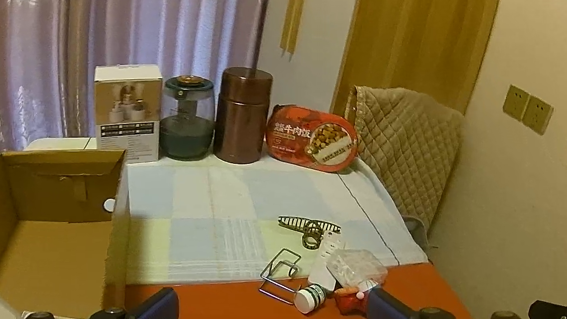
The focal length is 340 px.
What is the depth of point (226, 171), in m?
0.690
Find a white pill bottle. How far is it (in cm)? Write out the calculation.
Pixel: (310, 297)
Endpoints: (295, 307), (325, 290)
Size in the image = sqrt((325 - 295)^2 + (307 - 290)^2) = 34 px
True size ≈ 4.5 cm
Depth = focal length * true size / size in the image = 340 * 4.5 / 34 = 45.0 cm
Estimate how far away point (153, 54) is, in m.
1.335
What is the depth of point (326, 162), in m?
0.755
